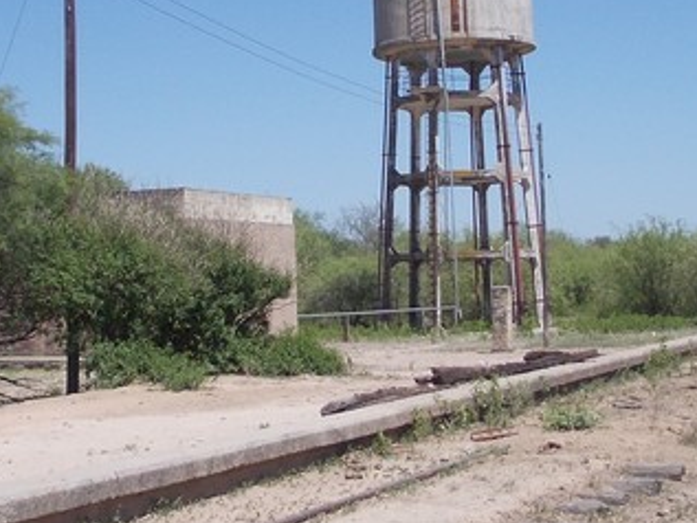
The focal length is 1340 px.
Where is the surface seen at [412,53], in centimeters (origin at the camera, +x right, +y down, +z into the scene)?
(195, -637, 4098)

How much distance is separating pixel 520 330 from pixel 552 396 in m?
22.1

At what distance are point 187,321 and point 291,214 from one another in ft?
48.3

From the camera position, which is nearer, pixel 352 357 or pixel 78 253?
pixel 78 253

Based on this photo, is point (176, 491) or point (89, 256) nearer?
point (176, 491)

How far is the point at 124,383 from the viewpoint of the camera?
2357 cm

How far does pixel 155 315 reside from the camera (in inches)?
970

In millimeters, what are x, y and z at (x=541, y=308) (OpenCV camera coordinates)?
(5519, 1336, 38631)

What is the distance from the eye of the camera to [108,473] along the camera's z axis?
11039 mm

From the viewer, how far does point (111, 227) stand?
80.4 ft

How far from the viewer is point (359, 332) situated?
1731 inches

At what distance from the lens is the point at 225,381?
2467cm

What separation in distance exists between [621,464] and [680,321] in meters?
36.3

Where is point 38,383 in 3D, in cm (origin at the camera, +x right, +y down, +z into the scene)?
(-623, 244, 2703)

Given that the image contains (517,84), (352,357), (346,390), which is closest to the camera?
(346,390)

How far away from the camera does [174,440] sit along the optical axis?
15.9 metres

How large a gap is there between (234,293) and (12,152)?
22.1ft

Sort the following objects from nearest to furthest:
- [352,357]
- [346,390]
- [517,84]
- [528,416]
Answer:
[528,416] < [346,390] < [352,357] < [517,84]

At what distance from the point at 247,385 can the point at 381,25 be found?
64.7 feet

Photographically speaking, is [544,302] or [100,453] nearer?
[100,453]

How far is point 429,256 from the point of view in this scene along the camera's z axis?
44152 mm

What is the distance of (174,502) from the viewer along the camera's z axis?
38.6 feet

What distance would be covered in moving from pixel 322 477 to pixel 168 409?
298 inches
